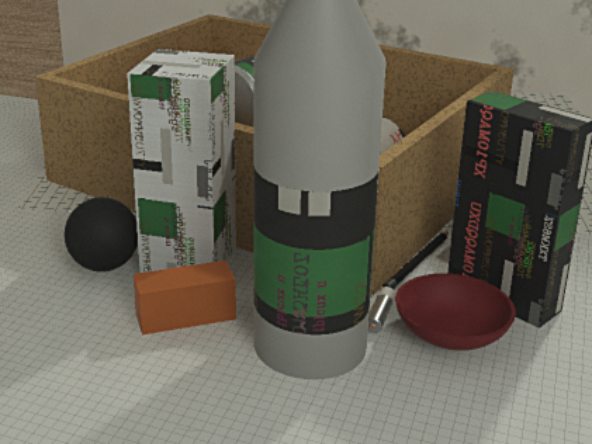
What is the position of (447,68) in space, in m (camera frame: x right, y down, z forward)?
(0.163, -0.167, 0.951)

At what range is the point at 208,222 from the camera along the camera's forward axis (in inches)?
28.92

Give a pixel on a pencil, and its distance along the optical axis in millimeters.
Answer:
(416,260), 796 millimeters

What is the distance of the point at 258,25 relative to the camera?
106.2cm

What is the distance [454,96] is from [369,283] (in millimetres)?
380

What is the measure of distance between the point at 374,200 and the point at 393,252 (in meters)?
0.161

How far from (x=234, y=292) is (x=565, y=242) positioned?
263 millimetres

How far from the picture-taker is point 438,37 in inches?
51.12

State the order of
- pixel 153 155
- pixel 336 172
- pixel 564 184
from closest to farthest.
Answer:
pixel 336 172, pixel 564 184, pixel 153 155

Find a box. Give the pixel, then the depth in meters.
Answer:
(519, 200), 0.693 meters

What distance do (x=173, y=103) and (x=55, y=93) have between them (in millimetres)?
242

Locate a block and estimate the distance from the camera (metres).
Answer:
(184,297), 0.693 metres

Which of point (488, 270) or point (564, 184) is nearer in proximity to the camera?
point (564, 184)

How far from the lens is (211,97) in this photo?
0.683 metres

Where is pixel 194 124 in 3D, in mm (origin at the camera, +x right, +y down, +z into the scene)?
(-81, -79, 694)

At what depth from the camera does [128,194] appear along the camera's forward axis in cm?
87.6

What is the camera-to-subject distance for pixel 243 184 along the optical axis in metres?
0.787

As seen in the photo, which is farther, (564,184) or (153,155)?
(153,155)

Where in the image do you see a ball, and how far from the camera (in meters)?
[101, 233], 0.738 meters

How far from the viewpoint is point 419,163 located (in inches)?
30.23

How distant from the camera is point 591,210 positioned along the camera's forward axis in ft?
2.979
